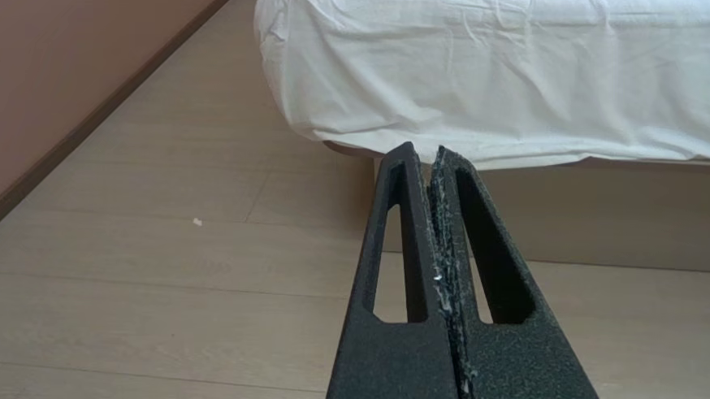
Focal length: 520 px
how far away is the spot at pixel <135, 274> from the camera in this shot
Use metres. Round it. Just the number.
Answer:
1.08
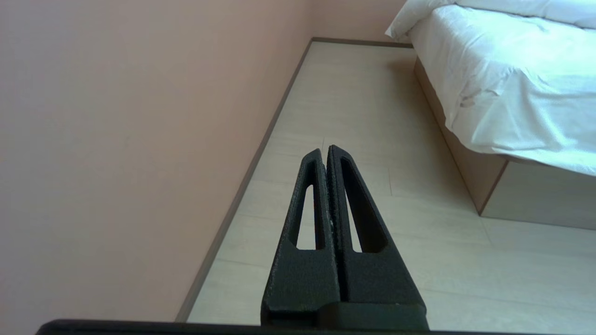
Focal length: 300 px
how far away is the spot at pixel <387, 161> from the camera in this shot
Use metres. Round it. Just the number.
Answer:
1.34
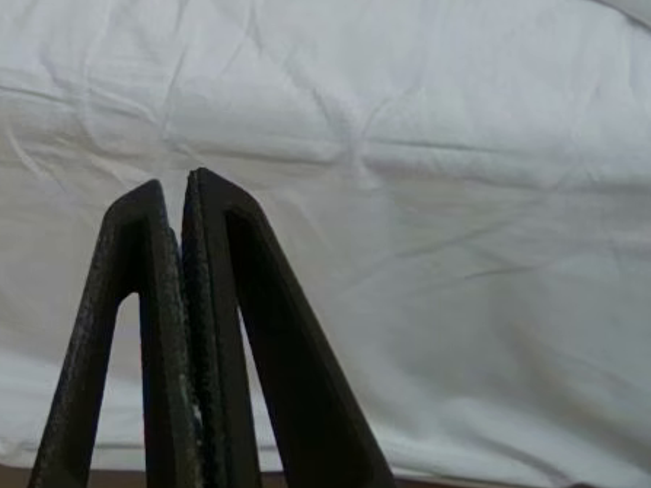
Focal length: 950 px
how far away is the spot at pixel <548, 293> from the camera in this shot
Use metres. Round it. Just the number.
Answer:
0.56
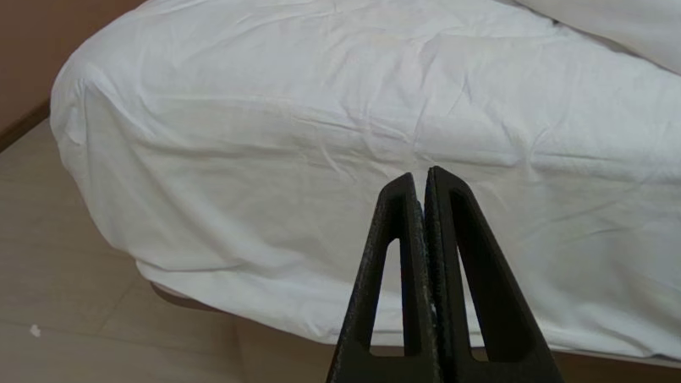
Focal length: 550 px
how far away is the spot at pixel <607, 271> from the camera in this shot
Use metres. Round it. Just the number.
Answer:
0.52
